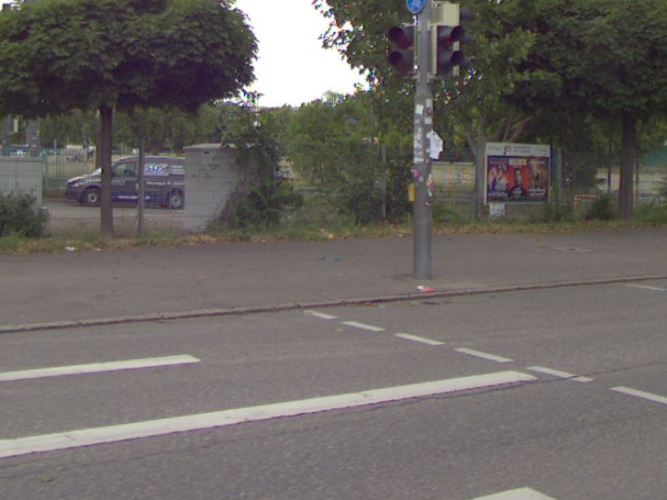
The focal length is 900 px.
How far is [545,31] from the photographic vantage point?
60.2 ft

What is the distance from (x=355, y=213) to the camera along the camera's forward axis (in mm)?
16629

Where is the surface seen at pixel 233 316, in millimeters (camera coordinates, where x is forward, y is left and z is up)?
(8280, 927, -579)

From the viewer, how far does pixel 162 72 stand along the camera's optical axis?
1290cm

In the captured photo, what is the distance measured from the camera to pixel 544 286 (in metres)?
10.9

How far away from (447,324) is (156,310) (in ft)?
8.66

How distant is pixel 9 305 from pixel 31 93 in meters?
5.24

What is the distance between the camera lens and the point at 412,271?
37.0 feet

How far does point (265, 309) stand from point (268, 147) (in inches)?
272

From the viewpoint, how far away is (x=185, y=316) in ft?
26.7

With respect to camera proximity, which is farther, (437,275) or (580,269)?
(580,269)

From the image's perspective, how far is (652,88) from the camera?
59.4ft

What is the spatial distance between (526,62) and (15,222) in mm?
10771

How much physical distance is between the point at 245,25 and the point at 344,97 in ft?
95.6

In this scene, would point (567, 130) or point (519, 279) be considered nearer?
point (519, 279)

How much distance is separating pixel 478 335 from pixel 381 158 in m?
9.21

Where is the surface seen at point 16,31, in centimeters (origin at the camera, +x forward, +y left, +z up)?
(1207, 447, 293)

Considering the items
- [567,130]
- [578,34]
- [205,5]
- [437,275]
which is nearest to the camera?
[437,275]

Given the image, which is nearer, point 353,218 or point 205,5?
point 205,5

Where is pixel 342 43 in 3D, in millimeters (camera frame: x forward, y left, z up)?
(16049, -143, 3552)

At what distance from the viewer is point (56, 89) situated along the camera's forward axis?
12.7 metres

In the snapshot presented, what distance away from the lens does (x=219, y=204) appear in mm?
14866

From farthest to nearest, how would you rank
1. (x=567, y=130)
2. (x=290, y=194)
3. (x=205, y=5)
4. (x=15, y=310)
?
(x=567, y=130)
(x=290, y=194)
(x=205, y=5)
(x=15, y=310)
